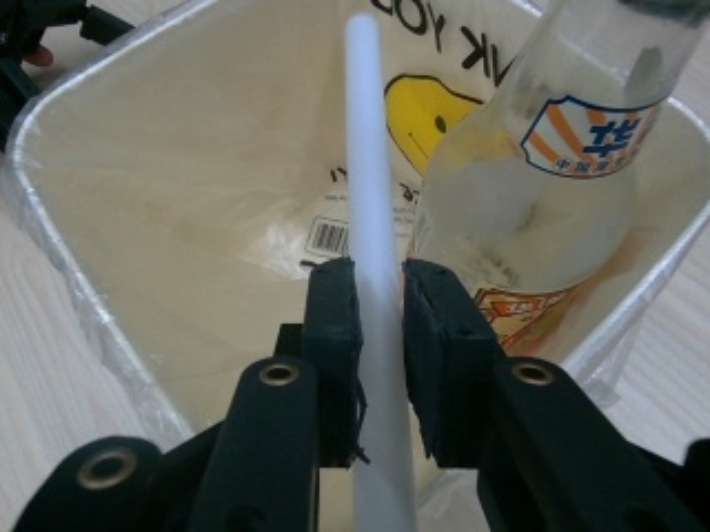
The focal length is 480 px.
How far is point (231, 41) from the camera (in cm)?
17.7
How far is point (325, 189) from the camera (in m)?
0.284
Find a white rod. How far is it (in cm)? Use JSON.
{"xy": [384, 493], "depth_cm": 8.8}
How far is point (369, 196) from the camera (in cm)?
12.5
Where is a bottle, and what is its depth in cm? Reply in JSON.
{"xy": [529, 200], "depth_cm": 12.1}
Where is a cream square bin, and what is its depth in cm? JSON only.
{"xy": [171, 178], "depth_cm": 19.8}
